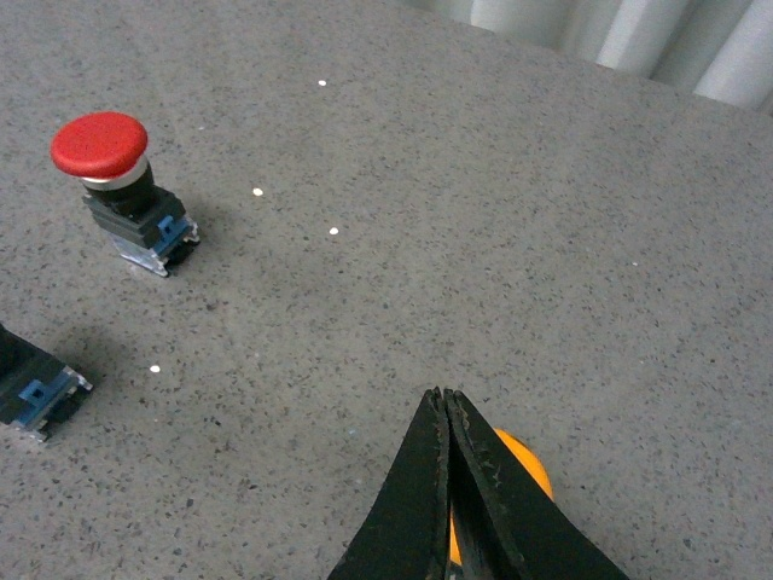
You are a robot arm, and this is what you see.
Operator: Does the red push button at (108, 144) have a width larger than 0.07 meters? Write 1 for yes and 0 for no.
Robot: 0
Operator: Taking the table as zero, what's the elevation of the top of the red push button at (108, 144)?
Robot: ~0.077 meters.
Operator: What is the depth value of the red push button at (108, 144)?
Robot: ~0.202 meters.
